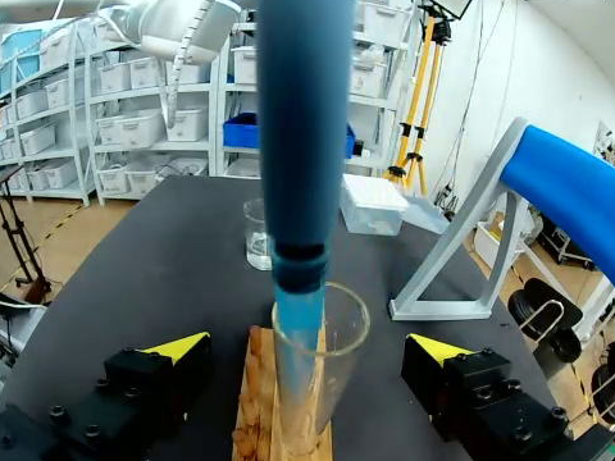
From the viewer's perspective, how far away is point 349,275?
15.11 inches

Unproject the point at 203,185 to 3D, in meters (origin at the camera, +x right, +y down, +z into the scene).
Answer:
(-0.246, -0.109, 0.599)

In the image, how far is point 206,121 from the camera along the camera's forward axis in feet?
5.886

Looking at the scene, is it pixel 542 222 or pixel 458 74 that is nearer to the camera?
pixel 458 74

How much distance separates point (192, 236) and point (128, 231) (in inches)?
5.13

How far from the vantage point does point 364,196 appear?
0.469 m

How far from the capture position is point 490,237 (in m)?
1.763

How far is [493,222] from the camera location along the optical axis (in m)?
1.788

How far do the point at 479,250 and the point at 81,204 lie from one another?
3576 millimetres

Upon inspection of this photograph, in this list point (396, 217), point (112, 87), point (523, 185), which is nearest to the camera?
point (523, 185)

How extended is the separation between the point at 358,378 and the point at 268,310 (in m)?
0.133

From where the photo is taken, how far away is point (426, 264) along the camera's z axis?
287 mm

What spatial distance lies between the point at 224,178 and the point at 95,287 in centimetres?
42.3

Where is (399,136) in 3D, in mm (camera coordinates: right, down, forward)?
(597, -623, 1630)

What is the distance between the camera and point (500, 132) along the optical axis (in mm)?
2060

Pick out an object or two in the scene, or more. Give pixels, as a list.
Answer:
- tube [345,342]

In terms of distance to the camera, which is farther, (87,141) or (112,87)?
(87,141)

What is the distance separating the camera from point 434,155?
2.220 meters
